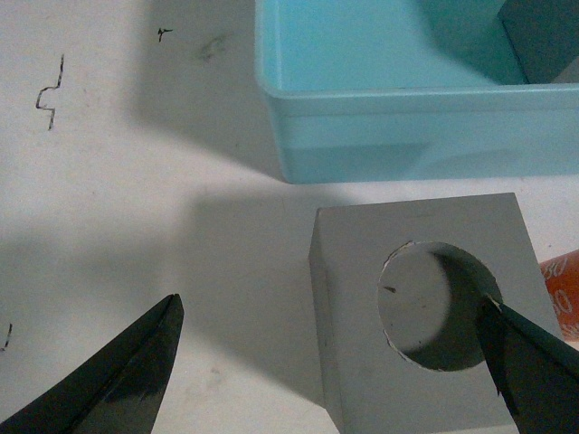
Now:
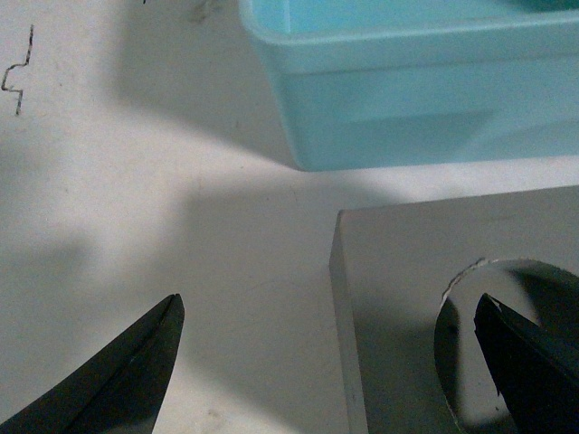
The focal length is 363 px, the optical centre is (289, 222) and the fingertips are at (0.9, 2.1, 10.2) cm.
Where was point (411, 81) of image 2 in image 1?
[369, 124]
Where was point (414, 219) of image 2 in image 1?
[368, 214]
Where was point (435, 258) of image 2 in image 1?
[379, 240]
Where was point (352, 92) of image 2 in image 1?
[329, 130]
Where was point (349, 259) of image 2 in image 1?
[322, 240]
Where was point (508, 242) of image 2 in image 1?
[428, 231]
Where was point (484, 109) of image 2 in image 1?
[424, 142]
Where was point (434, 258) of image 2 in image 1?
[379, 240]
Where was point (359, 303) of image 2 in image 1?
[329, 269]
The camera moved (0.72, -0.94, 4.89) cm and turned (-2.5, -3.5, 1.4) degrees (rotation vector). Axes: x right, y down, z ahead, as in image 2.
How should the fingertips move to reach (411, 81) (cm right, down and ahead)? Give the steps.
Same point in image 1: (369, 124)
Lens distortion: small
Corrected for the turn = (369, 124) rotated by (2.5, 3.5, -1.4) degrees = (391, 103)
Disparity in y = 103 - 81 = 22 px
Pixels from centre = 103 - 222 = -119 px
Depth = (focal length * move down - pixels from centre * move ahead) / disparity = (363 * (-0.94) - (-119) * 4.89) / 22 = (-341.22 - (-581.91)) / 22 = 240.69 / 22 = 10.9 cm
Right of the camera = (x - centre x) * depth / focal length = (411 - 289) * 10.9 / 363 = 3.7 cm
Down from the camera = (y - centre y) * depth / focal length = (81 - 222) * 10.9 / 363 = -4.2 cm
From the fingertips = (right, down, depth) - fingertips = (3.7, -4.2, 10.9) - (0.9, 2.1, 10.2) = (2.8, -6.3, 0.7) cm
Would the fingertips close on that exact spot? no
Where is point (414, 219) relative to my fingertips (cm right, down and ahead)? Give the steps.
Same point in image 1: (368, 214)
Lens distortion: small
Corrected for the turn = (368, 214) rotated by (2.5, 3.5, -1.4) degrees = (391, 196)
Disparity in x = 391 - 414 = -23 px
Pixels from centre = 391 - 289 = 102 px
Depth = (focal length * move right - pixels from centre * move ahead) / disparity = (363 * 0.72 - 102 * 4.89) / (-23) = (261.36 - 498.78) / (-23) = -237.42 / (-23) = 10.3 cm
Right of the camera = (x - centre x) * depth / focal length = (414 - 289) * 10.3 / 363 = 3.5 cm
Down from the camera = (y - centre y) * depth / focal length = (219 - 222) * 10.3 / 363 = -0.1 cm
From the fingertips = (right, down, depth) - fingertips = (3.5, -0.1, 10.3) - (0.9, 2.1, 10.2) = (2.6, -2.2, 0.1) cm
Would the fingertips close on that exact spot? no
